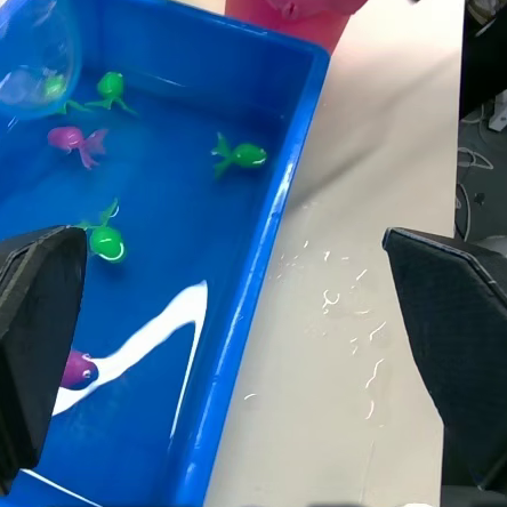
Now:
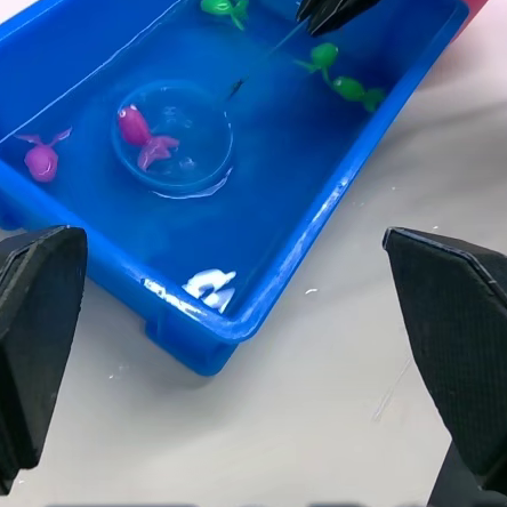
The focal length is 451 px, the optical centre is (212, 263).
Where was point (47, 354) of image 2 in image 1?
on the gripper
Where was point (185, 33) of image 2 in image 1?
[26, 134]
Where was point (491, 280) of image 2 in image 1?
on the gripper
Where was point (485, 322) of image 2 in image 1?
on the gripper
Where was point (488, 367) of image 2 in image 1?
on the gripper
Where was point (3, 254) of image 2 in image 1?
on the gripper
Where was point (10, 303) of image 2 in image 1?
on the gripper
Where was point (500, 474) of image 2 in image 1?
on the gripper
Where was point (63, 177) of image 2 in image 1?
out of view
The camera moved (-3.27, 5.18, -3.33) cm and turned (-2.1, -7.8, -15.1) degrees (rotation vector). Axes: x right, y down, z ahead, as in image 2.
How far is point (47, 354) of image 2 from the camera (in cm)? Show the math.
In image 1: it moves with the camera, so can't triangulate
Depth: about 7.3 cm
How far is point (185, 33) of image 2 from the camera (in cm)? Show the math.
In image 1: (26, 134)
Lens distortion: small
Corrected for the turn = (26, 134) rotated by (2.1, 7.8, 15.1) degrees = (132, 86)
Disparity in x = 132 - 185 = -53 px
Pixels from centre = 132 - 212 = -80 px
Depth = (focal length * move right - pixels from centre * move ahead) / disparity = (451 * (-3.27) - (-80) * (-3.33)) / (-53) = (-1474.77 - 266.4) / (-53) = -1741.17 / (-53) = 32.9 cm
